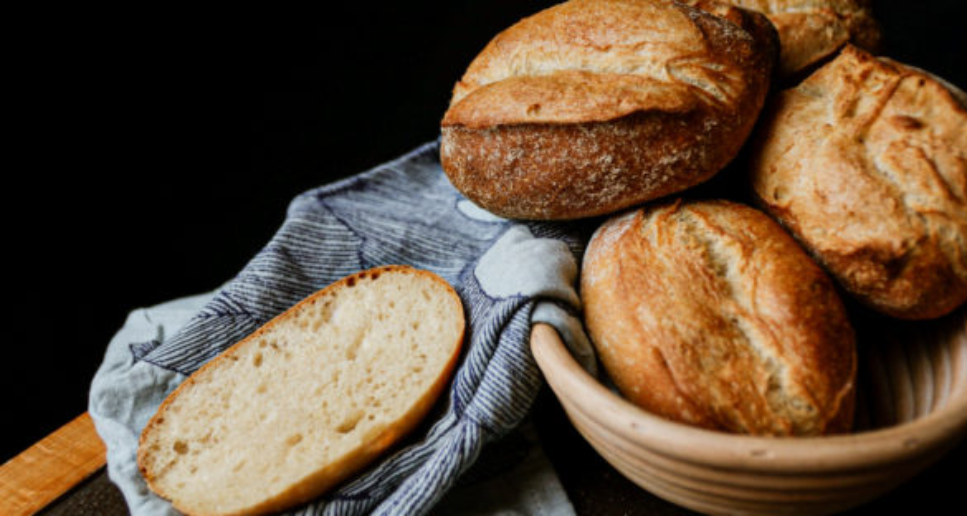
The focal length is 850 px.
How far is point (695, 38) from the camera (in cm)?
36.2
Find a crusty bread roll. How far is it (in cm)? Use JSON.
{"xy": [719, 320], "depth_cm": 32.0}
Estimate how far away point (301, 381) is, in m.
0.379
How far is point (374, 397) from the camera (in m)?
0.364
